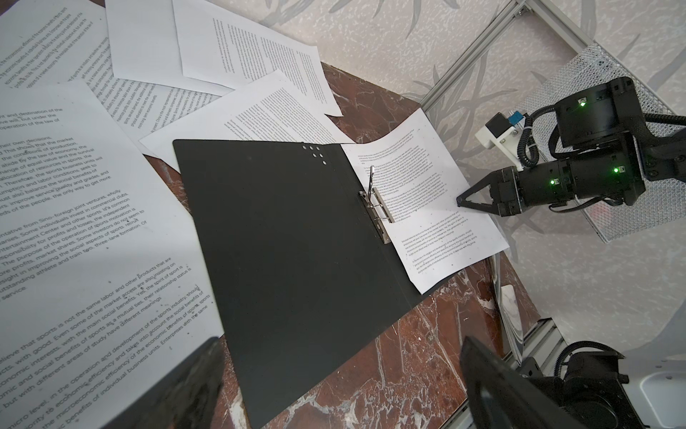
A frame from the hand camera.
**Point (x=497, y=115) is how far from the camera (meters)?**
0.375 m

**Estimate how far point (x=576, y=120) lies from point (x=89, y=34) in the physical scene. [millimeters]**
624 mm

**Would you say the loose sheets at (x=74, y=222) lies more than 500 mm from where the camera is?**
no

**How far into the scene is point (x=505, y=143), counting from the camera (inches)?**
14.7 in

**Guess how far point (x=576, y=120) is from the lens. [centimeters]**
30.6 cm

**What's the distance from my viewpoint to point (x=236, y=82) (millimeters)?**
397 mm

